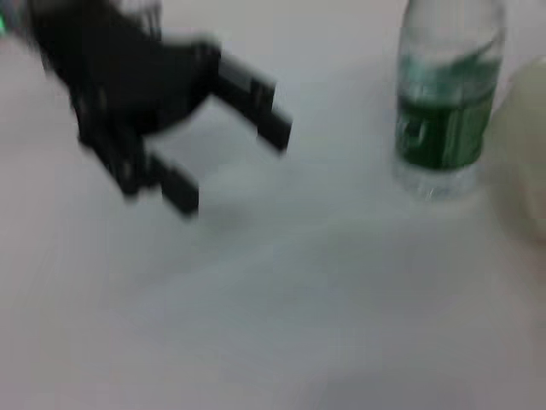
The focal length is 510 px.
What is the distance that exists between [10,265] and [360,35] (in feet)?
1.246

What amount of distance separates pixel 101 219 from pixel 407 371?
0.825 ft

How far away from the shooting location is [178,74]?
0.289 metres

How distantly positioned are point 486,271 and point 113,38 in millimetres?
263

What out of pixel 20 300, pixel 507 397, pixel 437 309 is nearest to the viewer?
pixel 507 397

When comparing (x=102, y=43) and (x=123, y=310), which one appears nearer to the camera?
(x=102, y=43)

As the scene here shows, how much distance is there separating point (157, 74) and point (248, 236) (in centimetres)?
13.3

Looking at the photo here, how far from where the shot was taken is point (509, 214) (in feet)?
1.143

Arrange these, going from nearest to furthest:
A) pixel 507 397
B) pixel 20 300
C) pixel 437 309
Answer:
pixel 507 397 < pixel 437 309 < pixel 20 300

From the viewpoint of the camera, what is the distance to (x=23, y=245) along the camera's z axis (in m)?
0.398

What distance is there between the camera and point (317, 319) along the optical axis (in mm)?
318

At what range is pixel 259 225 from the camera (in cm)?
37.5

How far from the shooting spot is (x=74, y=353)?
0.329 meters

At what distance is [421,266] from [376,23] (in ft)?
0.999

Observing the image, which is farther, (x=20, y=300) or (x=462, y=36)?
(x=20, y=300)

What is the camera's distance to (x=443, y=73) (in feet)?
0.968

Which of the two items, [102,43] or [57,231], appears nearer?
[102,43]

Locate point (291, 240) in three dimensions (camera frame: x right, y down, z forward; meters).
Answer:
(0.009, 0.024, 0.362)

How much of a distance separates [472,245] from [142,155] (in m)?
0.214

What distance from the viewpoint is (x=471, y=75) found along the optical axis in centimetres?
29.5

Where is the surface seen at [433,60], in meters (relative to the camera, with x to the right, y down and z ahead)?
(0.087, -0.082, 0.292)

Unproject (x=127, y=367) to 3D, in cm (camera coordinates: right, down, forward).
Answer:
(-9.2, 9.8, 31.6)

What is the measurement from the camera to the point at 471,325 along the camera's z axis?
30.0 cm
